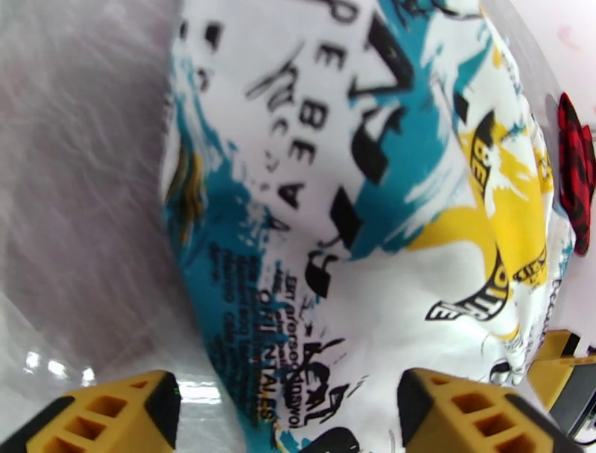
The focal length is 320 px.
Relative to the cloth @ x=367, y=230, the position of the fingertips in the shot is lower.
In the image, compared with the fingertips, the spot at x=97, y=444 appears lower.
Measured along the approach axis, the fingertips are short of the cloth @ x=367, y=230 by 0.017 metres.
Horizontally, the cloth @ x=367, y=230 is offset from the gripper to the right.
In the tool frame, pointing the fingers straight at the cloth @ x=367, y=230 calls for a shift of 0.018 metres to the right and 0.047 metres up.
